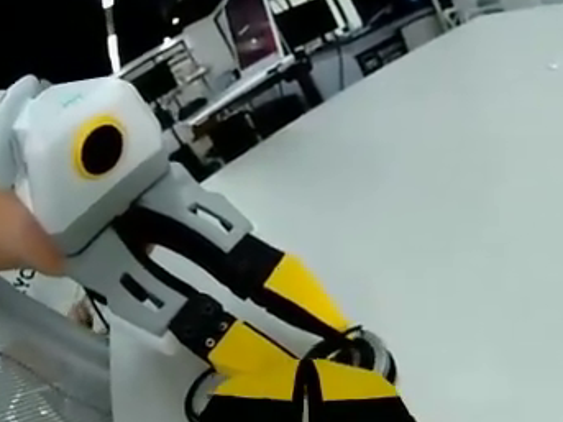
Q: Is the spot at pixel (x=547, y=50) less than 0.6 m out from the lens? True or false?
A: true
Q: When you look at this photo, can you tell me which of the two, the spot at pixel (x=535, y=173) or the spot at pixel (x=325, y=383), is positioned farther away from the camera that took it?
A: spot at pixel (x=535, y=173)
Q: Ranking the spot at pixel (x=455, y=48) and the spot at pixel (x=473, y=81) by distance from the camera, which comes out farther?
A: spot at pixel (x=455, y=48)
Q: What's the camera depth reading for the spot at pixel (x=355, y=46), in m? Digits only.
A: 1.854
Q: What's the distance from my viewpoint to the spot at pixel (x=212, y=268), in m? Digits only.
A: 0.172
